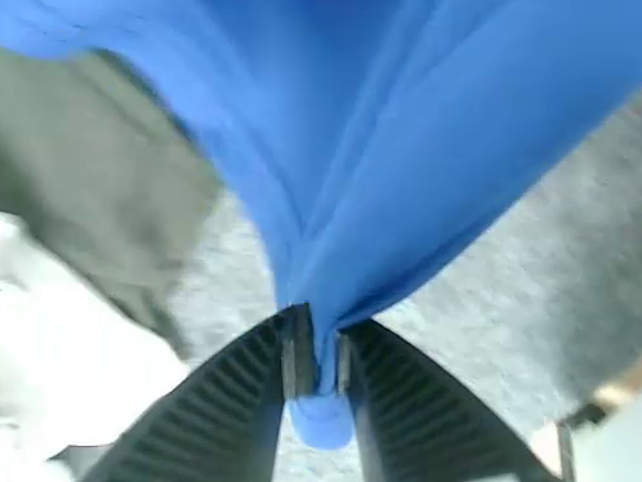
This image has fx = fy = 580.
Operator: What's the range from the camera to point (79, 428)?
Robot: It's 0.226 meters away.
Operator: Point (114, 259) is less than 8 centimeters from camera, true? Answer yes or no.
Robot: no
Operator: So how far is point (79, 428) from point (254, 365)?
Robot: About 0.146 meters apart.
